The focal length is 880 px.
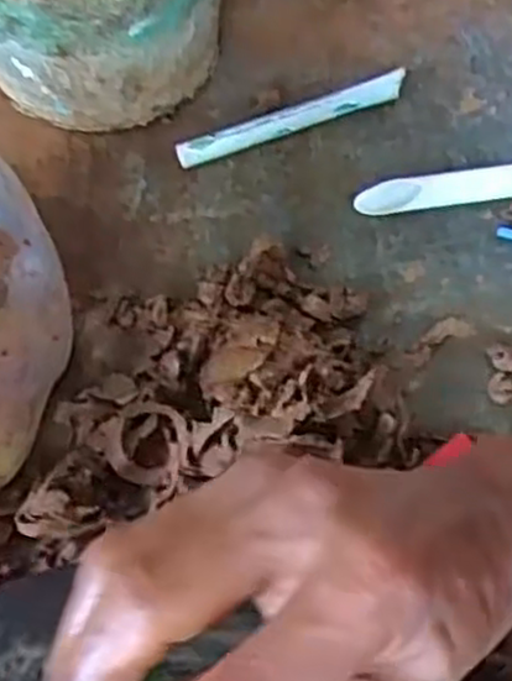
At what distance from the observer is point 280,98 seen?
2.127 feet

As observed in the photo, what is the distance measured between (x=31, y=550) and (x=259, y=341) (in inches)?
6.84

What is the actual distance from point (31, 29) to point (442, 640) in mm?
460

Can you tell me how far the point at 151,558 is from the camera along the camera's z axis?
0.729ft

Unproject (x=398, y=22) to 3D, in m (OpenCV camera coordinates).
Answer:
(0.111, -0.246, 0.689)

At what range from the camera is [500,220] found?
1.929 feet

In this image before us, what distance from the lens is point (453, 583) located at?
0.229m

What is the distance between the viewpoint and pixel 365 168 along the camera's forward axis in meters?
0.617

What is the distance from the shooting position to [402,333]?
1.816 feet

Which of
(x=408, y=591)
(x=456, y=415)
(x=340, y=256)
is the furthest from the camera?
(x=340, y=256)

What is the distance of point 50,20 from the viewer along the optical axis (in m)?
0.540

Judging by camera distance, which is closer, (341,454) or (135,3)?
(341,454)

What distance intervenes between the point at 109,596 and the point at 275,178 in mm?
454

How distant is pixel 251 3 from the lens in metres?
0.710

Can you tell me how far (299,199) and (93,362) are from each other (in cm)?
18.2

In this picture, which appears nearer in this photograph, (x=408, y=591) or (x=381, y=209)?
(x=408, y=591)

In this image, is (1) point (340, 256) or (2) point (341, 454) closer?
(2) point (341, 454)

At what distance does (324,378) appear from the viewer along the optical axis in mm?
502

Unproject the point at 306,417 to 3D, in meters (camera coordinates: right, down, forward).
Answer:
(0.027, 0.041, 0.467)

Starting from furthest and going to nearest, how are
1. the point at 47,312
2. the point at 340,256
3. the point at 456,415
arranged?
the point at 340,256, the point at 456,415, the point at 47,312

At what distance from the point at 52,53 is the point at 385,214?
23.6 cm

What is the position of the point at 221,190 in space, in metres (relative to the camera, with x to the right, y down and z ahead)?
(-0.023, -0.105, 0.631)

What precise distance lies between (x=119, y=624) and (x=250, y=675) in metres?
0.035
